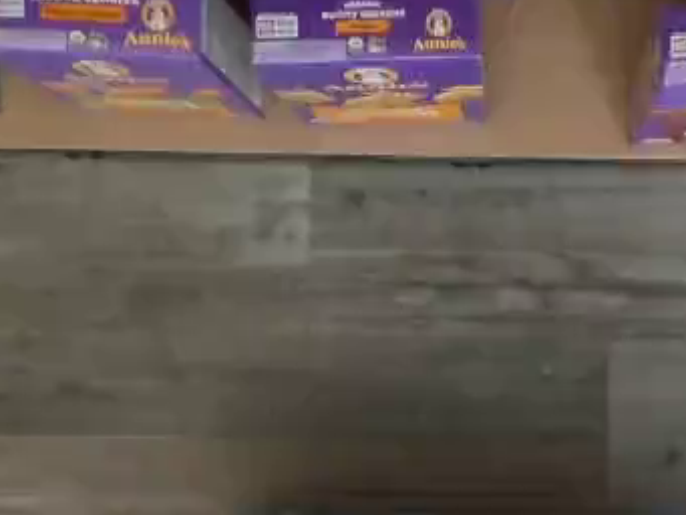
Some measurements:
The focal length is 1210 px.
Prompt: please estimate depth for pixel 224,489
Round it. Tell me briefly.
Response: Looking through the camera, pixel 224,489 is about 101 cm away.

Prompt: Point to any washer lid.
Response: I can't see the washer lid here.

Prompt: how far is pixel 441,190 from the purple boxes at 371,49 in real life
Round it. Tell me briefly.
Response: The real-world distance between the purple boxes at 371,49 and pixel 441,190 is approximately 28 cm.

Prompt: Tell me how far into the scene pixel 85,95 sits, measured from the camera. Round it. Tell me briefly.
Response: Relative to the camera, pixel 85,95 sits at a depth of 90 cm.

